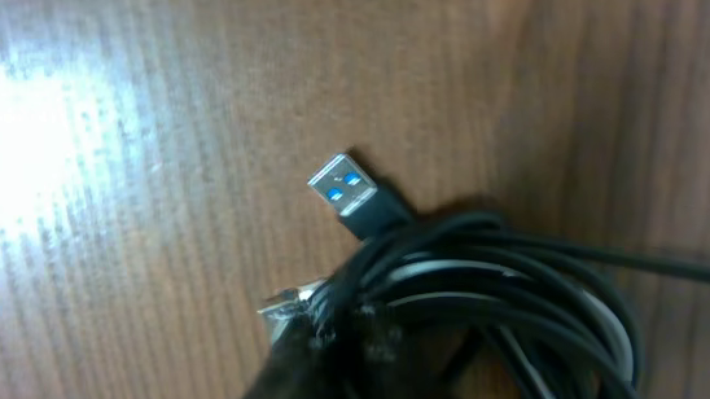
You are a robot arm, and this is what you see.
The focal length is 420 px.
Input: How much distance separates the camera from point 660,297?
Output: Maybe 14.1 cm.
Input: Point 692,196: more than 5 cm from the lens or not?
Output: Yes.
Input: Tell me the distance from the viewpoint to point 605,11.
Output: Roughly 11.6 cm from the viewpoint.
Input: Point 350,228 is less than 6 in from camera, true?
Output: Yes.
